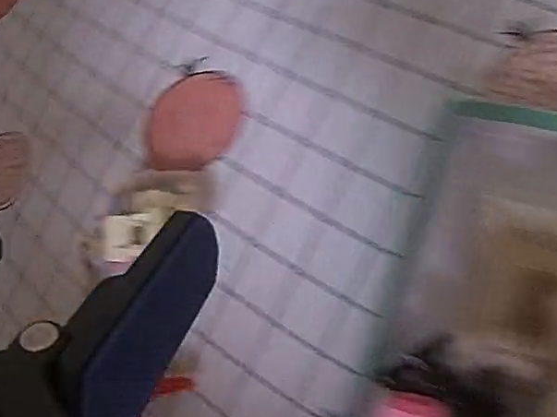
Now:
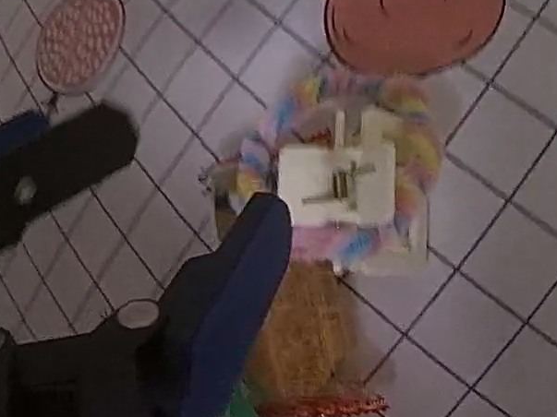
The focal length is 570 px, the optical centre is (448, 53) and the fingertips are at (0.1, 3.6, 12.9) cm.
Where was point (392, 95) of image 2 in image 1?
[174, 183]
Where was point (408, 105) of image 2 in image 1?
[183, 188]
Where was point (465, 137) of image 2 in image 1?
[225, 205]
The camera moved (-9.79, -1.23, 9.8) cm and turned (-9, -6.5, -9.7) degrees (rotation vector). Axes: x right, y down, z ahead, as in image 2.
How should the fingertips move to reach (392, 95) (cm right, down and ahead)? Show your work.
In image 1: (174, 183)
Lens distortion: too large to triangulate
Depth ≈ 19.1 cm
Right of the camera = (x - centre x) × depth / focal length = (392 - 448) × 19.1 / 570 = -1.9 cm
Down from the camera = (y - centre y) × depth / focal length = (95 - 53) × 19.1 / 570 = 1.4 cm
Offset = (right, down, depth) - fingertips = (-1.9, 1.4, 19.1) - (0.1, 3.6, 12.9) = (-2.0, -2.2, 6.2) cm
Is that point where the fingertips would close? no
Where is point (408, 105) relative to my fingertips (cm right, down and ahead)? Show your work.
In image 1: (183, 188)
Lens distortion: too large to triangulate
Depth ≈ 18.7 cm
Right of the camera = (x - centre x) × depth / focal length = (408 - 448) × 18.7 / 570 = -1.3 cm
Down from the camera = (y - centre y) × depth / focal length = (105 - 53) × 18.7 / 570 = 1.7 cm
Offset = (right, down, depth) - fingertips = (-1.3, 1.7, 18.7) - (0.1, 3.6, 12.9) = (-1.4, -1.9, 5.8) cm
Is that point where the fingertips would close? no
